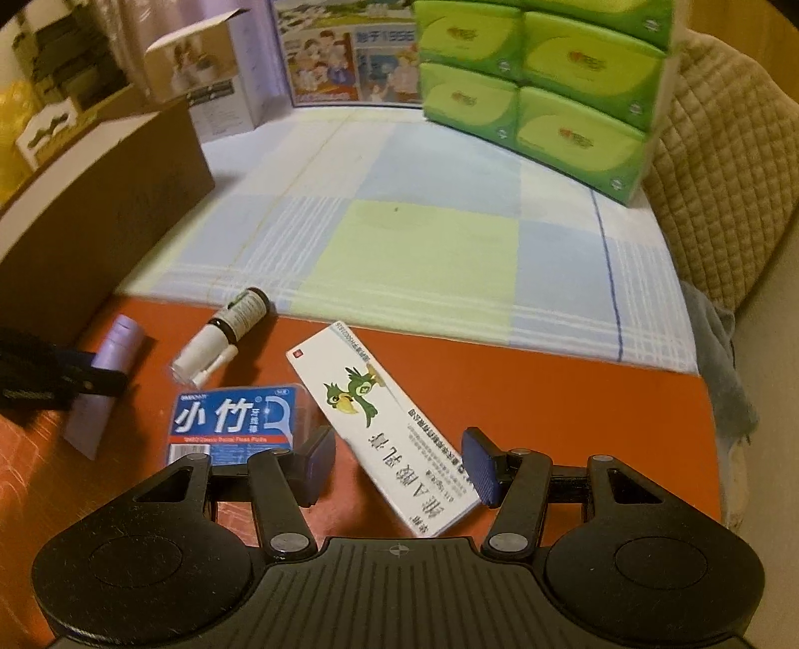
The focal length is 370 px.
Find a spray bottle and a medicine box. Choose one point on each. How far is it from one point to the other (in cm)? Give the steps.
Spray bottle: at (225, 335), depth ~ 21.1 cm
Medicine box: at (385, 430), depth ~ 17.5 cm
Gap in the image plane ~ 11.0 cm
Depth gap = 21.1 - 17.5 = 3.6 cm
Straight-line distance = sqrt(gap in the image plane**2 + depth gap**2) = sqrt(11.0**2 + 3.6**2) = 11.6 cm
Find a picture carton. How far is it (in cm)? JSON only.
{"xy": [345, 65], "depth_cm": 39.6}
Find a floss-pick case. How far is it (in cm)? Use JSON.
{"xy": [235, 420], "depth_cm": 17.6}
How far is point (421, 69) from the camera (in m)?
0.34
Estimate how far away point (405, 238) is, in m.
0.28
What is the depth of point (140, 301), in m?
0.27
